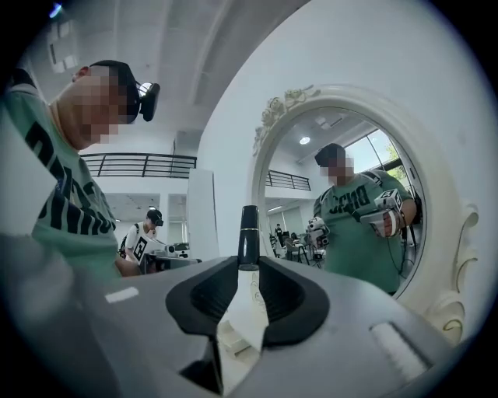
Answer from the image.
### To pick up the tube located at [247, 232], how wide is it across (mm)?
~20mm

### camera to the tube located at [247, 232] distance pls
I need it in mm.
~119mm

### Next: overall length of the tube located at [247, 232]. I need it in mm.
~66mm

